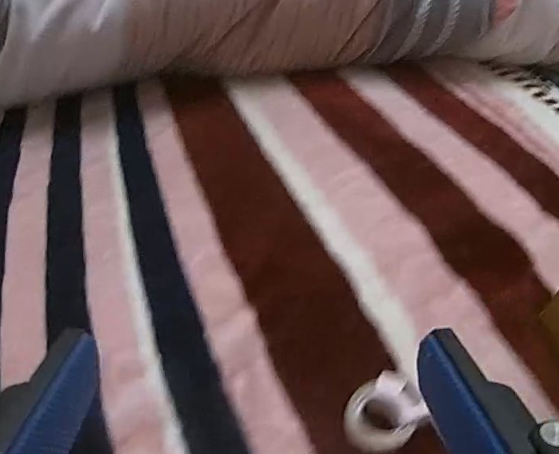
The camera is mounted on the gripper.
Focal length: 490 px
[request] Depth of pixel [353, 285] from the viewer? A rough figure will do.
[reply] The camera is 34cm from pixel [353, 285].
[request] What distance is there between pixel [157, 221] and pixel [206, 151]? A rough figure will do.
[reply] Roughly 11cm in a straight line.
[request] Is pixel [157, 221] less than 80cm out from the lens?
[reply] Yes.
